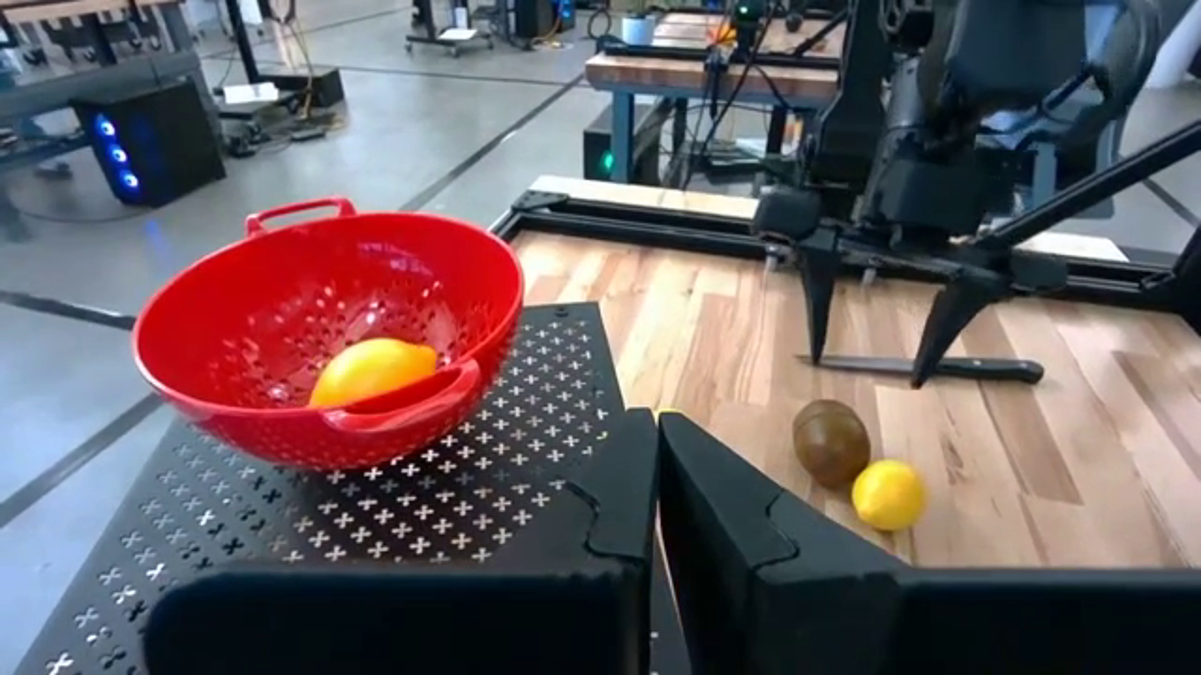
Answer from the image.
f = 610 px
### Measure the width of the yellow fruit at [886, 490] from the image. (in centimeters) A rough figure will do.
4 centimeters

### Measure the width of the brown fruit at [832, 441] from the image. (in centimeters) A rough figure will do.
5 centimeters

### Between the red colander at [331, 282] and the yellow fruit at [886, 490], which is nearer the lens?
The red colander

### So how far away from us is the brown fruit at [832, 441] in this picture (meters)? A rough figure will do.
0.42 meters

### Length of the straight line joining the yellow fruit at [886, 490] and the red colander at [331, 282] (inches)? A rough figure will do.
14 inches

